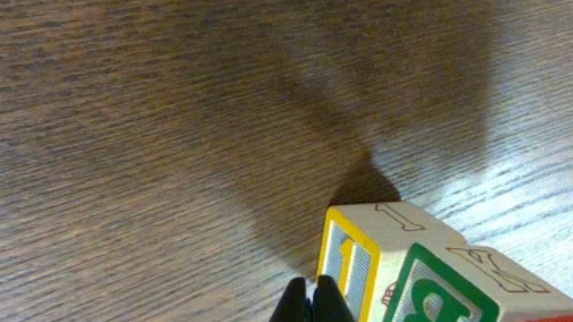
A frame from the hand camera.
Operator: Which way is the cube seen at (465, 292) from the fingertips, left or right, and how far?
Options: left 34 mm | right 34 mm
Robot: right 34 mm
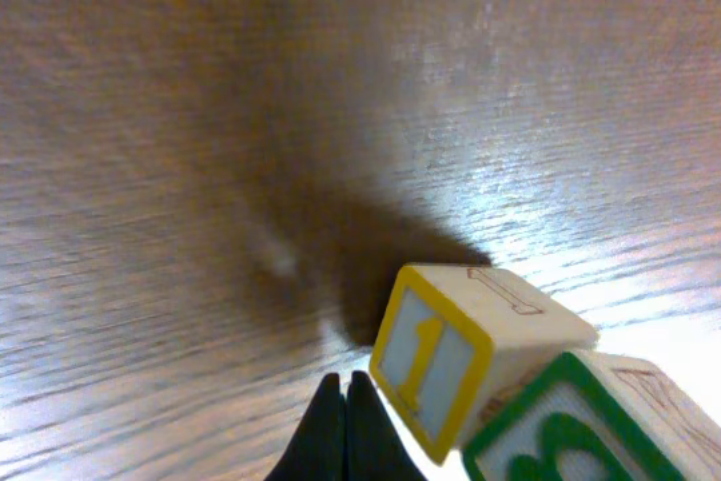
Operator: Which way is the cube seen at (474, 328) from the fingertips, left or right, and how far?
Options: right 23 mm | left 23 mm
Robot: right 23 mm
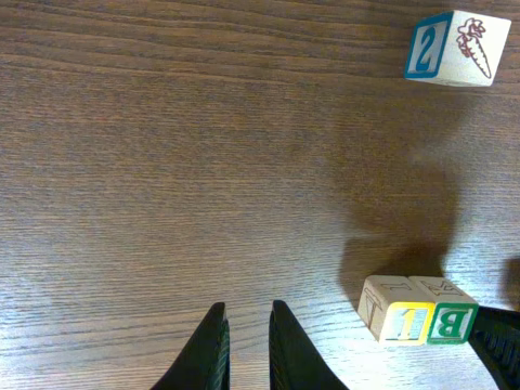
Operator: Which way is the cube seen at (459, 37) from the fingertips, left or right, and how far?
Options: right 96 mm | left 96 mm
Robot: right 96 mm
